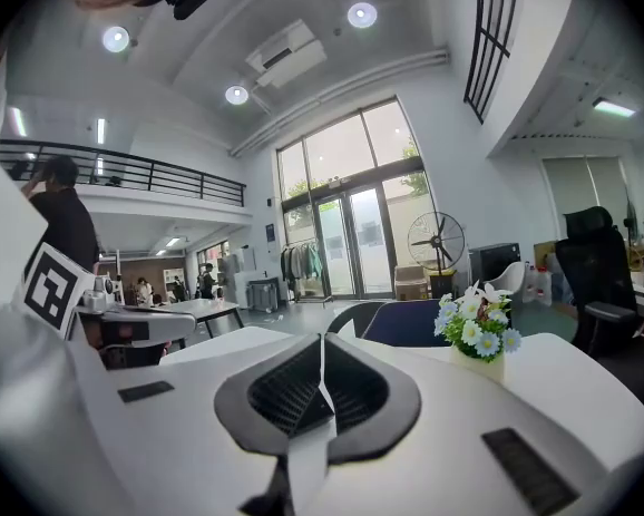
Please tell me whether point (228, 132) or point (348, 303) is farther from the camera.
Comparing point (348, 303) and point (228, 132), the more distant object is point (228, 132).

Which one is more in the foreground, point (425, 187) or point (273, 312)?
In this photo, of point (425, 187) and point (273, 312), the one closer to the camera is point (425, 187).

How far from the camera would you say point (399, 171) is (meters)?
The estimated depth of point (399, 171) from the camera is 2.93 m.

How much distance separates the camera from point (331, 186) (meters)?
The range from the camera to point (331, 186) is 3.57 m.

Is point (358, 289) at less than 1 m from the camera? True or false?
false

